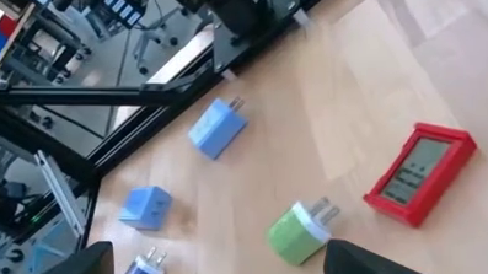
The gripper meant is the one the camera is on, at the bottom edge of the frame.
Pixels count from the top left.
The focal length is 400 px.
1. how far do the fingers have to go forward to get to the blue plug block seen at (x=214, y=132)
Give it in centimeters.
32.6 cm
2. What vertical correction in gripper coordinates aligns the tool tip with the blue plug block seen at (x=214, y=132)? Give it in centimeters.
3.6 cm down
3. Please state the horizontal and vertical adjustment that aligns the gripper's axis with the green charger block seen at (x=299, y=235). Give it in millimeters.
66 mm to the right, then 69 mm down
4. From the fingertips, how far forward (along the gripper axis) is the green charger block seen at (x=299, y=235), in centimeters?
15.0 cm
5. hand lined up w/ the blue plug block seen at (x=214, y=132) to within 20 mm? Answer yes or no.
no
